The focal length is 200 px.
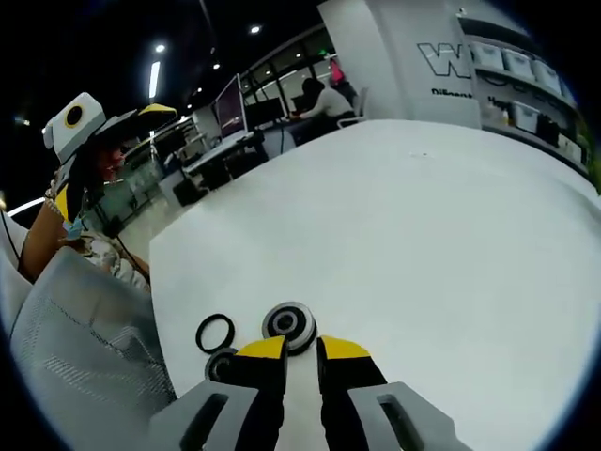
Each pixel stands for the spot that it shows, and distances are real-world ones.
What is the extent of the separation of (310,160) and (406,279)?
44.1 cm

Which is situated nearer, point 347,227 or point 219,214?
point 347,227

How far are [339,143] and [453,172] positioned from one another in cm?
41.0

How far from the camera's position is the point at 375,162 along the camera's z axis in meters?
0.393

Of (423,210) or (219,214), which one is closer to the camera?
(423,210)

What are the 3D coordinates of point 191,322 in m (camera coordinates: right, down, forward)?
(-0.128, 0.095, 0.186)

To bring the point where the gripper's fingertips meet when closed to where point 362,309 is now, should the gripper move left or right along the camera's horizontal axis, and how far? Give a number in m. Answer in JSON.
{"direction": "right", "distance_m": 0.045}

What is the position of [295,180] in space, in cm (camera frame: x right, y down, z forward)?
(-1.7, -12.7, 41.8)

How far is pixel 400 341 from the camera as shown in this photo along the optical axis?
0.120 metres

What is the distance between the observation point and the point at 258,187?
0.451 meters

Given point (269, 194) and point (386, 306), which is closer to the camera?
point (386, 306)

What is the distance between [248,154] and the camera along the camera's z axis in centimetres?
231.0

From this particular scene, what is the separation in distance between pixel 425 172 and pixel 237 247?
0.352 metres

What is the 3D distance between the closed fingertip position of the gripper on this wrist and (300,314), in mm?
20

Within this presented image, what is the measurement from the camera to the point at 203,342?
16.2 cm

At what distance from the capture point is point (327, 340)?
94mm

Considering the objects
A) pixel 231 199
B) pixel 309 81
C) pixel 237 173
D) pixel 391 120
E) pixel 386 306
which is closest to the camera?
pixel 386 306

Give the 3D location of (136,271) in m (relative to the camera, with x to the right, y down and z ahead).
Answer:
(-0.760, 0.145, 0.663)

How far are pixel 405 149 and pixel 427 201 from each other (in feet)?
0.868

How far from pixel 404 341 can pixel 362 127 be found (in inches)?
35.58

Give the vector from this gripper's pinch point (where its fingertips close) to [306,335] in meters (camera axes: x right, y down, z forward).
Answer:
(-0.002, 0.007, 0.004)

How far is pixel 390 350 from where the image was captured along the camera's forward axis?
0.117 meters

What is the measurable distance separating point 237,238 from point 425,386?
0.979 feet

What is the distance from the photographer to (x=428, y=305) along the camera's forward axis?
0.435 ft

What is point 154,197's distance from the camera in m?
3.953

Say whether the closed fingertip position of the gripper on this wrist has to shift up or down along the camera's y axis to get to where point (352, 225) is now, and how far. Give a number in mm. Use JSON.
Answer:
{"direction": "up", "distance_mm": 80}

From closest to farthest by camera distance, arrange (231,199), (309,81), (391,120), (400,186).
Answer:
(400,186), (231,199), (391,120), (309,81)
